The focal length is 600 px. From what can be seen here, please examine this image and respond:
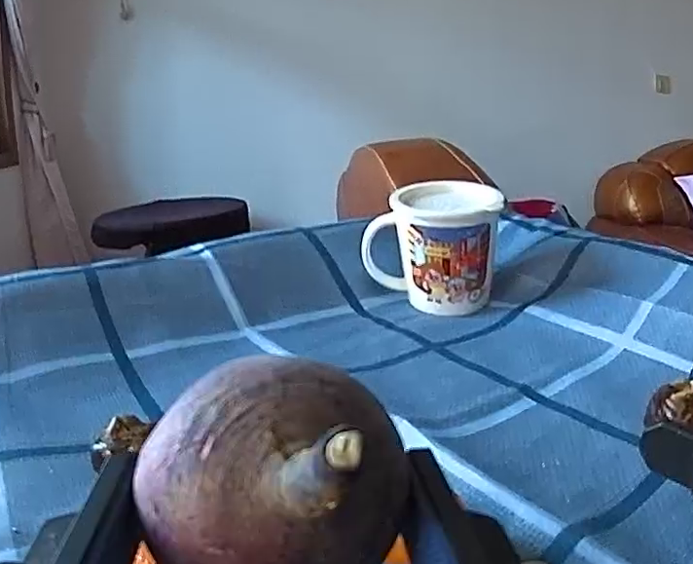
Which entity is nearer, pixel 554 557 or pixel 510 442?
pixel 554 557

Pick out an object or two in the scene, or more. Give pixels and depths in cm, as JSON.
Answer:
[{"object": "round purple fruit", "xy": [268, 487], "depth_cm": 8.6}]

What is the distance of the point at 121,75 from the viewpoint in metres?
2.38

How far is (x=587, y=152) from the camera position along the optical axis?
2613 millimetres

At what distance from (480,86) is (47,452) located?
99.73 inches

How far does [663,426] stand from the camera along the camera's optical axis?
165 millimetres

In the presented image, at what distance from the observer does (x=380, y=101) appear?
249.9 centimetres

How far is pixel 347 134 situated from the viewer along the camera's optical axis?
2530 mm

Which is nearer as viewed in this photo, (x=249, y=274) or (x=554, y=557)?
(x=554, y=557)

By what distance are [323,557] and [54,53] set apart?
2797 millimetres

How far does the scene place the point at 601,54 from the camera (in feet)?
8.16

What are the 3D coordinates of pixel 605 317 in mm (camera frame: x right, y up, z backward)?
(204, -25, -435)

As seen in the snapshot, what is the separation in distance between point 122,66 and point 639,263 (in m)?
2.46

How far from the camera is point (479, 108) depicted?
2.53m

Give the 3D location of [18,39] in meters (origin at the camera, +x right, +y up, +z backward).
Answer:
(-1.280, 0.999, -1.981)

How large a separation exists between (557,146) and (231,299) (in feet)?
8.06

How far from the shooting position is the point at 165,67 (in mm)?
2393

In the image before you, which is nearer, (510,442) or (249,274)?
(510,442)
